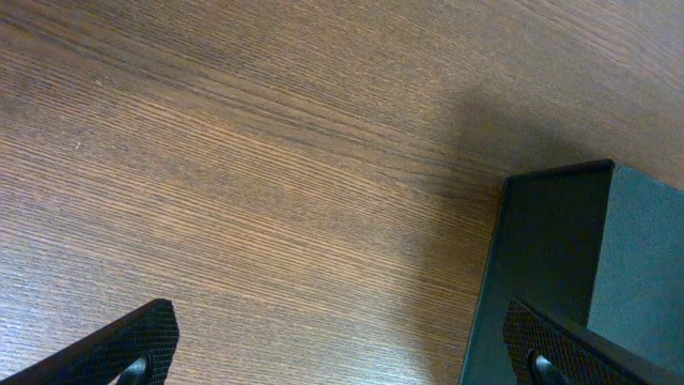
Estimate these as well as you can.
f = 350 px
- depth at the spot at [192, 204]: 21 centimeters
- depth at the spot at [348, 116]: 24 centimeters
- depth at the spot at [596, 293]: 18 centimeters
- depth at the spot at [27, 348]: 18 centimeters
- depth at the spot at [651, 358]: 18 centimeters
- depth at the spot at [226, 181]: 21 centimeters
